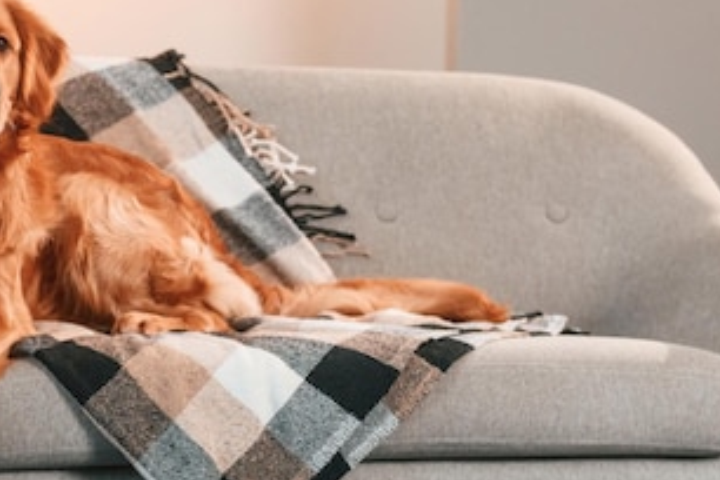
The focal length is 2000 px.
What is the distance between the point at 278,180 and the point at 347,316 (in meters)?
0.37

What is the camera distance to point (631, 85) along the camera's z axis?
14.4ft

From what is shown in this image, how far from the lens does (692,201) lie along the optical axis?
3044mm

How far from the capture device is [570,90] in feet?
10.7

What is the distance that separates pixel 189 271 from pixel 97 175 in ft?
0.64

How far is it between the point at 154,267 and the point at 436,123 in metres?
0.67

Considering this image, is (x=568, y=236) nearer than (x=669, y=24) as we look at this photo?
Yes

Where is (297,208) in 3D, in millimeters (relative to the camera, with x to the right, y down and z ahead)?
(-96, -49, 3074)

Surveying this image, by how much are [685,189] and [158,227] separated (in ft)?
2.77

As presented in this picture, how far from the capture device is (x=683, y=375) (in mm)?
2431

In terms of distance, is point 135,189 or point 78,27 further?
point 78,27

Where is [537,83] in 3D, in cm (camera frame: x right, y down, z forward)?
(29, -25, 326)

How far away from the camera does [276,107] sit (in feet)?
10.3

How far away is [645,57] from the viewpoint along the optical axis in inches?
173

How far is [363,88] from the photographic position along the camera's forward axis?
10.4ft

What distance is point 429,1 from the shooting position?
488cm

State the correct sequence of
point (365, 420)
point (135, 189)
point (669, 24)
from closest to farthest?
point (365, 420) → point (135, 189) → point (669, 24)

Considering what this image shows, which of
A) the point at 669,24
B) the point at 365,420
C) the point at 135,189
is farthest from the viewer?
the point at 669,24

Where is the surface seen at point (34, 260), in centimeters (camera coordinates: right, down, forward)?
(-44, 3, 265)

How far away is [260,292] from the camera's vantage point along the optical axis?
2.82 m

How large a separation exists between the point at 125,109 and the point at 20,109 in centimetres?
55

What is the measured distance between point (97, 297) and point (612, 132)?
0.92 meters

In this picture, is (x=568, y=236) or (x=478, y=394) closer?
(x=478, y=394)
